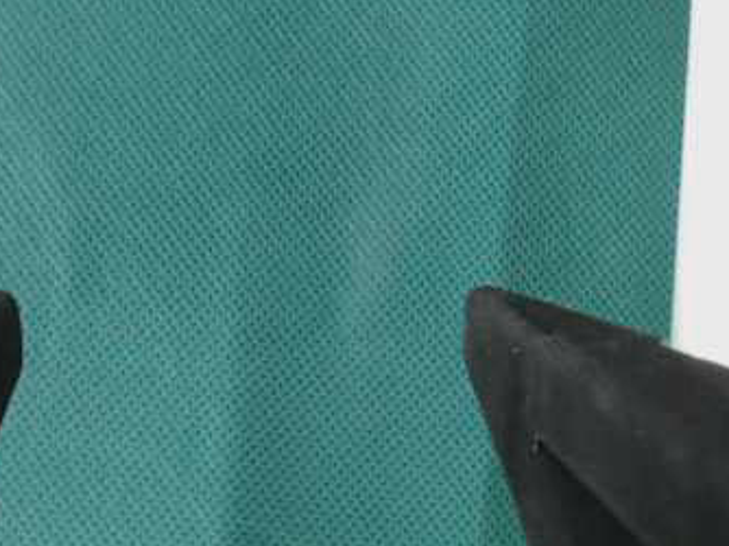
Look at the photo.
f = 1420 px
Checking point (407, 101) against point (618, 505), the farther from the camera turns out to be point (407, 101).
The z-distance from the camera to point (461, 36) is 24 centimetres.
The distance of point (452, 7) from point (376, 335) is about 6 centimetres.
The image puts point (450, 354) at a depth of 23 centimetres.
The depth of point (452, 7) is 24 centimetres.
In camera coordinates, point (354, 156) has a depth of 23 centimetres.
